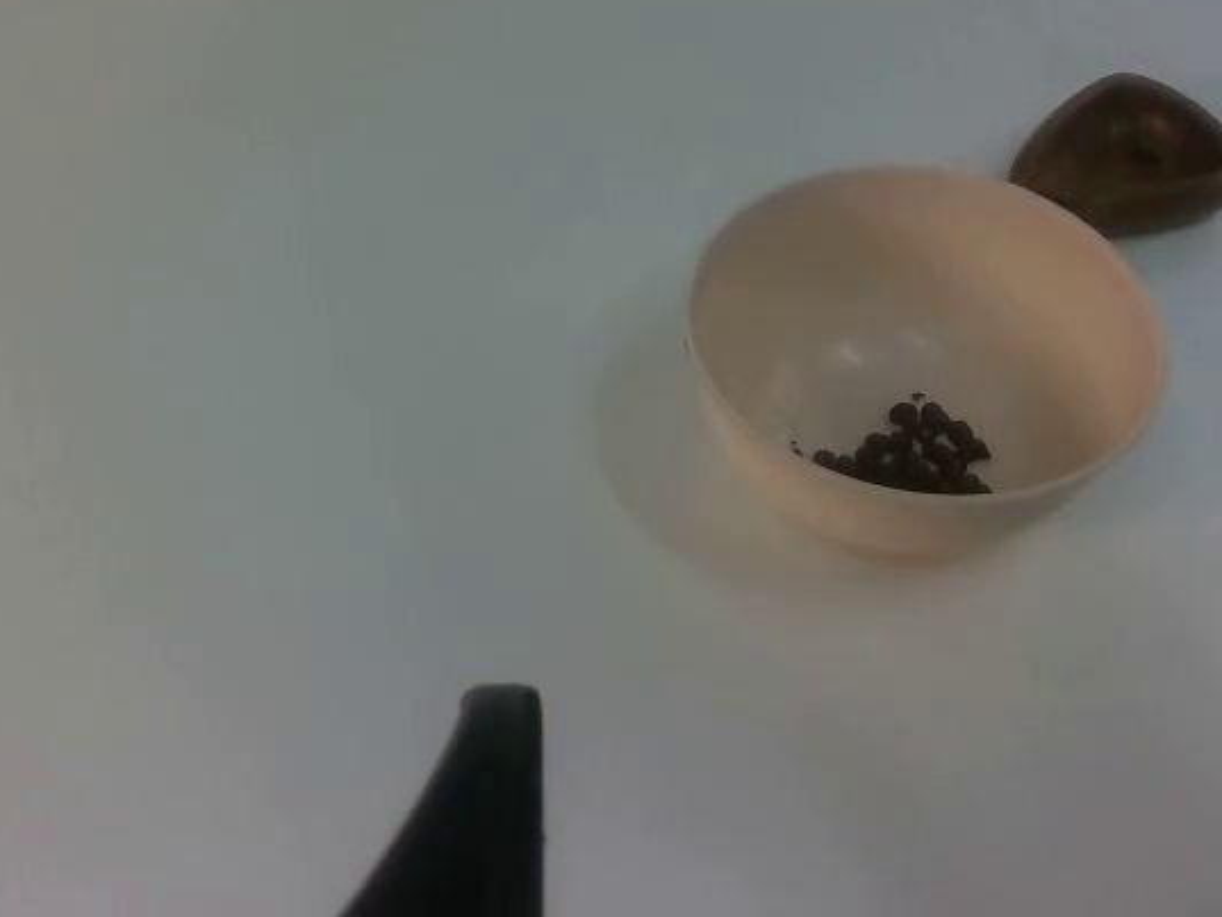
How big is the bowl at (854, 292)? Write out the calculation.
True size ≈ 14.3 cm
Opposite edges: (723, 445), (1111, 251)
Apparent size = √((1111 − 723)² + (445 − 251)²) = 434 px
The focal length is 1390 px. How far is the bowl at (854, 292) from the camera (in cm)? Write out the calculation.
Distance from the camera = focal length × true size ÷ apparent size = 1390 × 14.3 ÷ 434 = 45.8 cm
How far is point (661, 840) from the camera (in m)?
0.40
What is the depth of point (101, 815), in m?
0.41
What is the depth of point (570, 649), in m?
0.44
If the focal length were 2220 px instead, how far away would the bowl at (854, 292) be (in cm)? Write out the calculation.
Distance from the camera = focal length × true size ÷ apparent size = 2220 × 14.3 ÷ 434 = 73.1 cm
